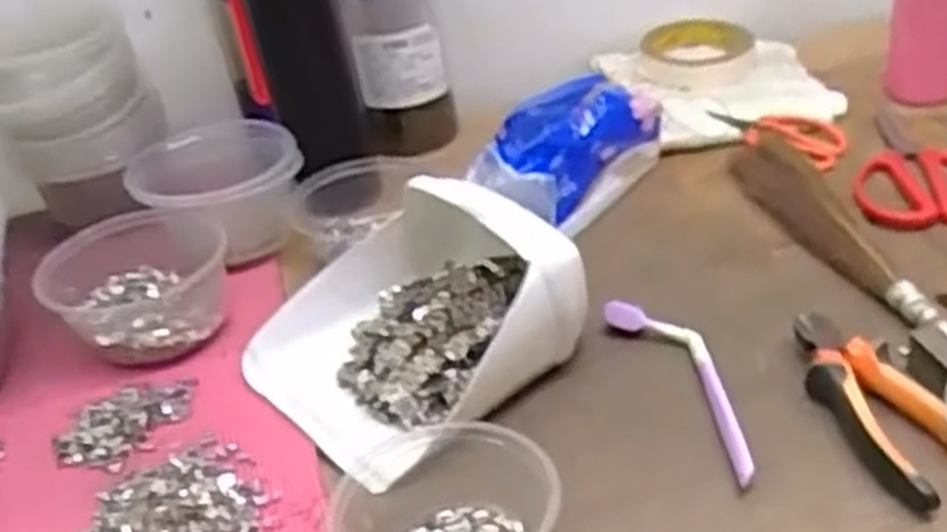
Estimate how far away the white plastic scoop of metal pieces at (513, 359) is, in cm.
61.0
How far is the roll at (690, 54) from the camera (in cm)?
90.3
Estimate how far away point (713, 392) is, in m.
0.58
